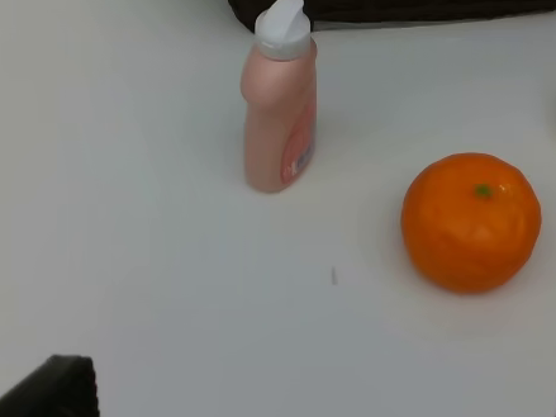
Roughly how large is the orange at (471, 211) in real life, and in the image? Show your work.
True size ≈ 7.4 cm
Edge pixels: (471, 153), (471, 293)
Size in the image = 293 - 153 = 140 px
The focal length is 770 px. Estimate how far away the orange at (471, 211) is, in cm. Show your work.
Distance from the camera = focal length · true size / size in the image = 770 · 7.4 / 140 = 40.7 cm
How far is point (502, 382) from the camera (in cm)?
38.5
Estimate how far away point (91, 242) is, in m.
0.429
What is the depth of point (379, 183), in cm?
45.9
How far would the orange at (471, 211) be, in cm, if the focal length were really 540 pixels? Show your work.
Distance from the camera = focal length · true size / size in the image = 540 · 7.4 / 140 = 28.5 cm
